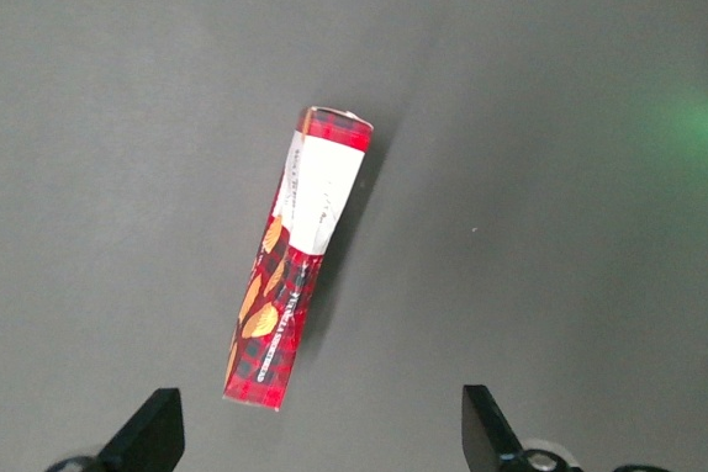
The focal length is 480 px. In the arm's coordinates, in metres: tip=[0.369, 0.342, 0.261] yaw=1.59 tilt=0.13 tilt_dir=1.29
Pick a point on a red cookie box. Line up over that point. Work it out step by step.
Red cookie box: at (297, 258)
Where the gripper would land: (304, 270)
Offset right in the picture ≈ -0.004 m
Offset up in the picture ≈ 0.008 m
Picture right, in the arm's axes = (cos(yaw), sin(yaw)) = (cos(1.59), sin(1.59)) = (-0.019, 1.000)
Picture up, in the arm's axes = (-sin(yaw), cos(yaw)) = (-1.000, -0.019)
Move = offset right × picture right + offset up × picture up = -0.004 × (-0.019, 1.000) + 0.008 × (-1.000, -0.019) = (-0.008, -0.004) m
Goal = tip + move = (0.369, 0.342) + (-0.008, -0.004) = (0.361, 0.338) m
Length of the move = √((-0.008)² + (-0.004)²) = 0.009 m
Lined up before moving (within 0.02 m)? 0.009 < 0.02, so yes
